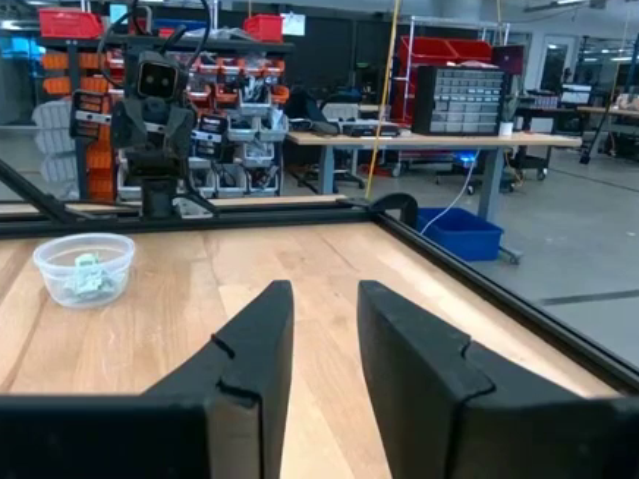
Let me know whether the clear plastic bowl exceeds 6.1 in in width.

no

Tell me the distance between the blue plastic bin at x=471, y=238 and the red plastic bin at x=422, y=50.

63.8 in

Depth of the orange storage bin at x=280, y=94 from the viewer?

93.4 in

